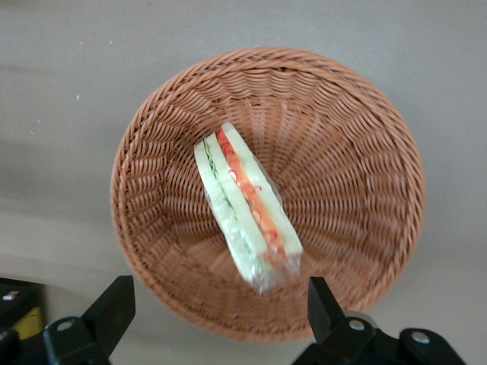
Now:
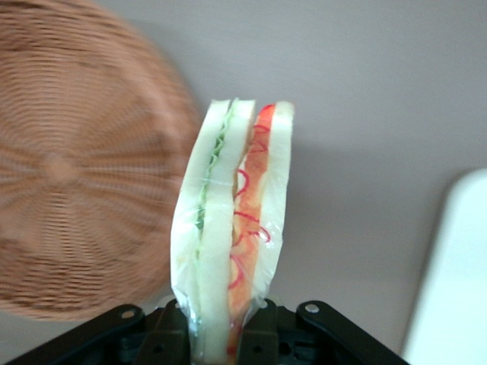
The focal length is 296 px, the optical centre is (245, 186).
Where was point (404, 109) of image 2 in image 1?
out of view
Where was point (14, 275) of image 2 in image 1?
[213, 296]
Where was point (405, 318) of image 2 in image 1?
out of view
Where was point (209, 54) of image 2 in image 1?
[422, 106]
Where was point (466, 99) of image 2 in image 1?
out of view
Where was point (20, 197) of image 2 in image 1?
hidden
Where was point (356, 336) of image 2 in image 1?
on the gripper
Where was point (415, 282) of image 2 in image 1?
out of view
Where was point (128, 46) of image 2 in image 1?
[382, 107]
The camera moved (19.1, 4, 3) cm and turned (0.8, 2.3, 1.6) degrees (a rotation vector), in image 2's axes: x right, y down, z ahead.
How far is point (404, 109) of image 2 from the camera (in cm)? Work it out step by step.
Match in image 1: out of view, so can't triangulate
Estimated depth ≈ 27.0 cm
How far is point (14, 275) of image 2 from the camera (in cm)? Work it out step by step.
Match in image 1: (213, 296)
Lens distortion: small
With the camera's turn undone = (213, 296) rotated by (-0.8, -2.3, -1.6) degrees = (204, 302)
Disparity in x = 204 - 14 = 190 px
Pixels from centre = 204 - 245 = -41 px
Depth = (focal length × move right - pixels from centre × move ahead) / disparity = (296 × 19.1 - (-41) × 3) / 190 = (5653.6 - (-123)) / 190 = 5776.6 / 190 = 30.4 cm
